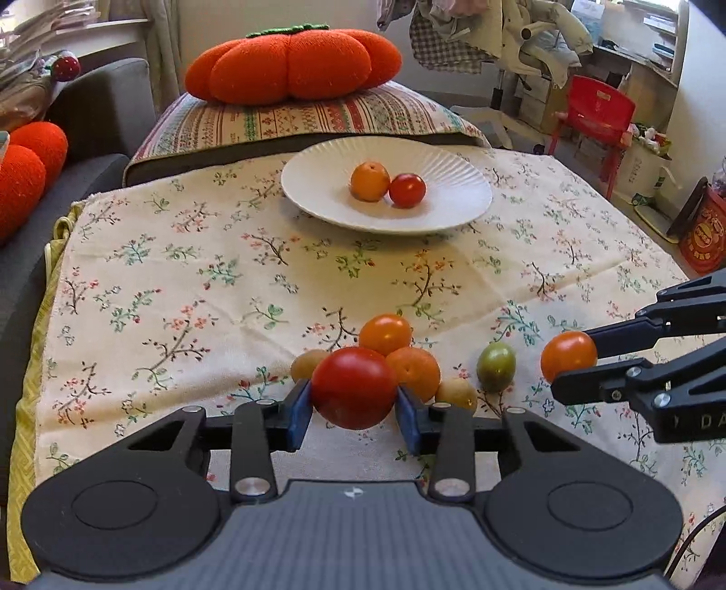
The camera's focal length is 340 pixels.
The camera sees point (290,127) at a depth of 40.6 centimetres.
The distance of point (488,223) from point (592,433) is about 24.6 centimetres.
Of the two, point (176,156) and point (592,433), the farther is point (176,156).
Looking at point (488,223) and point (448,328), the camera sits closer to point (448,328).
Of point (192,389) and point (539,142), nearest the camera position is point (192,389).
